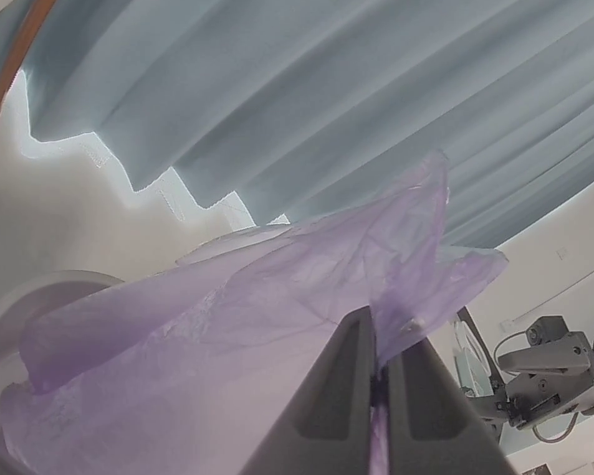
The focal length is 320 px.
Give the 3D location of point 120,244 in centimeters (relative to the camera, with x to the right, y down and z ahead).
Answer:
(-33.4, 2.6, 60.5)

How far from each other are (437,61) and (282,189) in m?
0.508

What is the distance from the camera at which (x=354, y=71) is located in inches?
21.35

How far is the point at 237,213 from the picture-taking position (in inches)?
36.55

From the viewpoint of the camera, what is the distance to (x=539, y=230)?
2.089 metres

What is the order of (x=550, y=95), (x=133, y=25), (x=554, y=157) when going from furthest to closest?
(x=554, y=157), (x=550, y=95), (x=133, y=25)

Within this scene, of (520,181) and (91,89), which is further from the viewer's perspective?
(520,181)

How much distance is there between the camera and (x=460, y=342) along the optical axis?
1.943 meters

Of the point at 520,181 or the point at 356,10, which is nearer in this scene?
the point at 356,10

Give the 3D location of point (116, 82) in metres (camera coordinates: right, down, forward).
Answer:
(-0.328, -0.246, 0.498)

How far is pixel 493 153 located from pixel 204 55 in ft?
3.245

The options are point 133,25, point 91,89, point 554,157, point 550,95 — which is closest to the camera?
point 133,25

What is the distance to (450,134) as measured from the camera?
0.803 meters

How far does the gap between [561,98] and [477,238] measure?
1.205 metres

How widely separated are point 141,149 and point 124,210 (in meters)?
0.128

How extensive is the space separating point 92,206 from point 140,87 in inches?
9.36

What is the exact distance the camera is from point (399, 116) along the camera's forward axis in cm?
69.2

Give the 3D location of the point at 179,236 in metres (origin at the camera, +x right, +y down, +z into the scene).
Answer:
(-0.262, 0.006, 0.735)

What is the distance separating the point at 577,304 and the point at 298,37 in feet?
8.702

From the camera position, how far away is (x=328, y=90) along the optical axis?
1.881ft

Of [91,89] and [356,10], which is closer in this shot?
[356,10]

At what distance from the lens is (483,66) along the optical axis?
58.3cm

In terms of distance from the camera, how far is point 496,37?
0.545 meters
